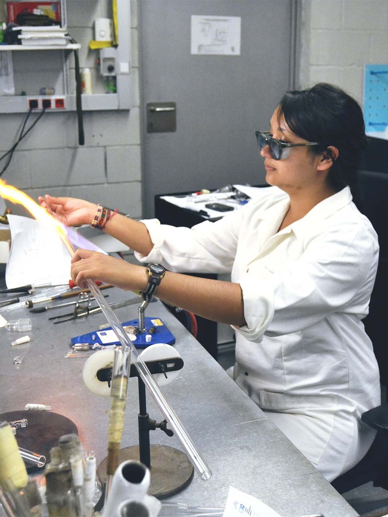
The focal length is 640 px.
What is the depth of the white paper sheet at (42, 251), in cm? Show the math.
Edge pixels: (33, 219), (33, 287)
Real span: about 22.3 cm
Apparent span = 287 - 219 = 68 px
Distance from the camera = focal length * real span / apparent span = 640 * 22.3 / 68 = 209.9 cm
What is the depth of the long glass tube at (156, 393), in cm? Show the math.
Edge pixels: (89, 282), (208, 479)
Real span: about 32.7 cm
Apparent span = sqrt((208 - 89)^2 + (479 - 282)^2) = 230 px
Distance from the camera = focal length * real span / apparent span = 640 * 32.7 / 230 = 91.0 cm
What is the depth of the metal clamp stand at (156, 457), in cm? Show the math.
Edge pixels: (160, 360), (102, 484)
Real span: about 22.1 cm
Apparent span = sqrt((160 - 102)^2 + (484 - 360)^2) = 137 px
Distance from the camera = focal length * real span / apparent span = 640 * 22.1 / 137 = 103.2 cm
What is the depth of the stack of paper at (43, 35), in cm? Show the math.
Edge pixels: (17, 37), (70, 37)
Real span: about 26.4 cm
Apparent span = 70 - 17 = 53 px
Distance from the camera = focal length * real span / apparent span = 640 * 26.4 / 53 = 318.8 cm
